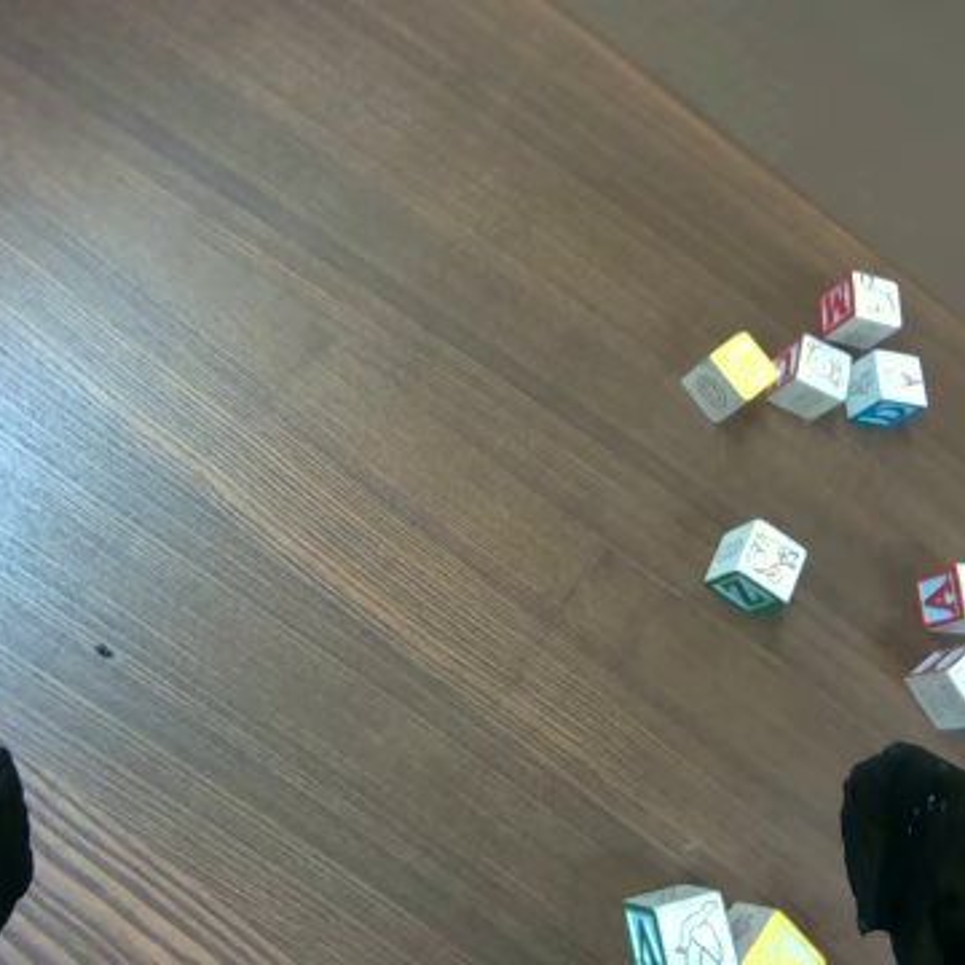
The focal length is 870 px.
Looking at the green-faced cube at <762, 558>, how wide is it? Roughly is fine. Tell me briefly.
Close to 4 centimetres.

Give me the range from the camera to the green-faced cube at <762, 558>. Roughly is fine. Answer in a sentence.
I'd say 40 centimetres.

